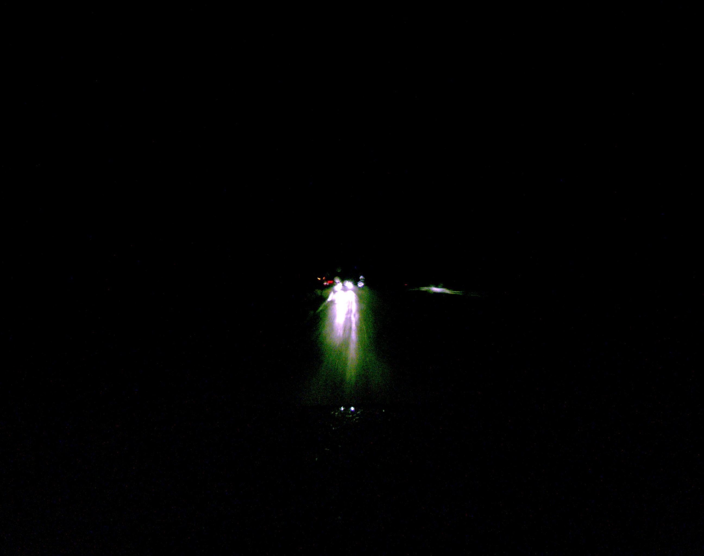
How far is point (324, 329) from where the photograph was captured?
8.23 meters

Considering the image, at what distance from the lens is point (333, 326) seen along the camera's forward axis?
8764 millimetres

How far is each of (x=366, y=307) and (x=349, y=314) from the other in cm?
252

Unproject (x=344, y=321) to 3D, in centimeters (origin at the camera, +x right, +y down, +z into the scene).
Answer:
(-35, 161, 988)

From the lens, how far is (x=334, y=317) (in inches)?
433

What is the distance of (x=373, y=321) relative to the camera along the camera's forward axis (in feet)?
31.5

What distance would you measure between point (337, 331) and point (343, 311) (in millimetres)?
4901

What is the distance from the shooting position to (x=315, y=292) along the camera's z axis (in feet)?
74.8

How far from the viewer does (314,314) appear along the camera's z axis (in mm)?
11143

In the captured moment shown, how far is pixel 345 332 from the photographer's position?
769 centimetres

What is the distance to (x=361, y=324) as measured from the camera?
357 inches

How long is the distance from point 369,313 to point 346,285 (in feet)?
82.9

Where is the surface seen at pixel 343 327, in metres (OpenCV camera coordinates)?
(-0.35, 1.61, 8.53)

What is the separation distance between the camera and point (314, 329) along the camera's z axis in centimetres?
827

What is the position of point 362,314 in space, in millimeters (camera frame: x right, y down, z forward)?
(404, 1535, 11356)
